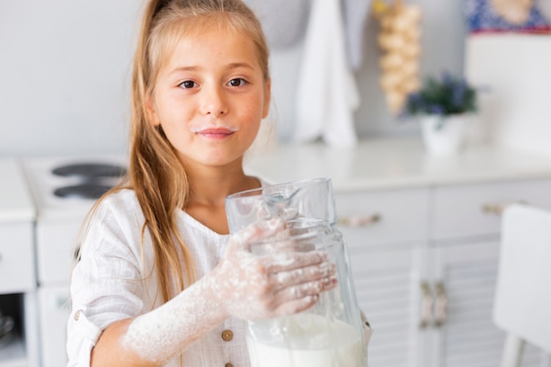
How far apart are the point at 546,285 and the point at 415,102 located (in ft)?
3.28

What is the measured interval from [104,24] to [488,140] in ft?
3.89

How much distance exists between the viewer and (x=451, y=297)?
1972 millimetres

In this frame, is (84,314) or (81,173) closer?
(84,314)

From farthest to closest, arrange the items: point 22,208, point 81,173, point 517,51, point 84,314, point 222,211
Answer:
point 517,51
point 81,173
point 22,208
point 222,211
point 84,314

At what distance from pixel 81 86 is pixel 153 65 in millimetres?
1113

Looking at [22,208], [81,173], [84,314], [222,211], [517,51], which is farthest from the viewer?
[517,51]

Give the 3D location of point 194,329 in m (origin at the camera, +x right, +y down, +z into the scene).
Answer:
(-0.08, 0.14, 0.72)

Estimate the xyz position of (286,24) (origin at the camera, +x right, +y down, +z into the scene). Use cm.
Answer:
(3, -45, 213)

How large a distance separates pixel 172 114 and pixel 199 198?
0.14 m

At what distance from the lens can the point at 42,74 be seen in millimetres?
1964

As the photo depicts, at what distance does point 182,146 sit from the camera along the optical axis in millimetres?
917

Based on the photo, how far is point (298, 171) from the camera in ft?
6.01

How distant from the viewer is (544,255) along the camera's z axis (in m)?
1.23

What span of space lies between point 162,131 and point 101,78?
1081mm

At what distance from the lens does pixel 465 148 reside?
2213mm

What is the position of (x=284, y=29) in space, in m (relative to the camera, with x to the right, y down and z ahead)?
(0.03, -0.44, 2.14)

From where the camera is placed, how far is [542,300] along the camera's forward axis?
123 centimetres

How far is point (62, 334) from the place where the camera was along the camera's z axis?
1589 mm

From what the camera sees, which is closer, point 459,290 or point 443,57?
point 459,290

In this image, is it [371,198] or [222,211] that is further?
[371,198]

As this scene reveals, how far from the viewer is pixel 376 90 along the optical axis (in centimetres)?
234

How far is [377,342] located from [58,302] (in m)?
0.82
